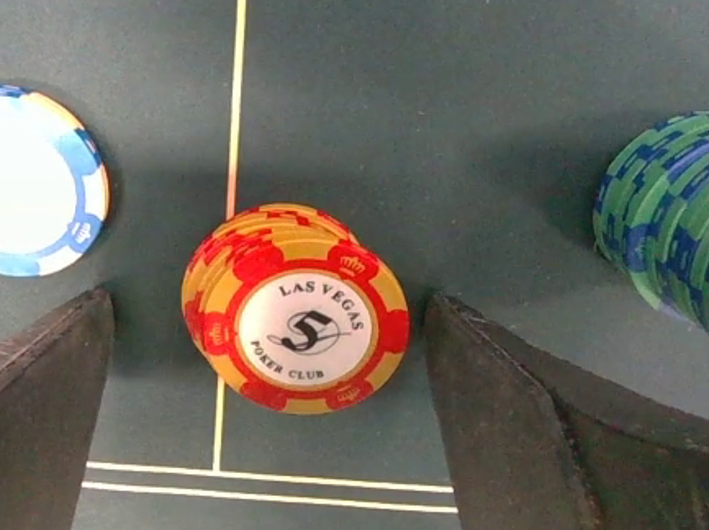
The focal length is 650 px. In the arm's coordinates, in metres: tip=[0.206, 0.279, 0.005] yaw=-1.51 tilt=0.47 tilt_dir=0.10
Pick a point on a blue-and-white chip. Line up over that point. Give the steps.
Blue-and-white chip: at (9, 179)
Spot straight below the gripper: (268, 306)
Offset right in the picture ≈ -0.052 m
Offset up in the picture ≈ 0.033 m
Picture right, in the arm's axes = (cos(yaw), sin(yaw)) = (cos(-1.51), sin(-1.51)) = (0.061, -0.998)
Picture up, in the arm's axes = (-sin(yaw), cos(yaw)) = (0.998, 0.061)
Move = offset right × picture right + offset up × picture up = -0.052 × (0.061, -0.998) + 0.033 × (0.998, 0.061) = (0.030, 0.054) m
Target = tip + move = (0.206, 0.279) + (0.030, 0.054) = (0.236, 0.333) m
Distance to move = √(0.030² + 0.054²) = 0.062 m
Lined up before the move (within 0.02 m)? 0.062 ≥ 0.02, so no
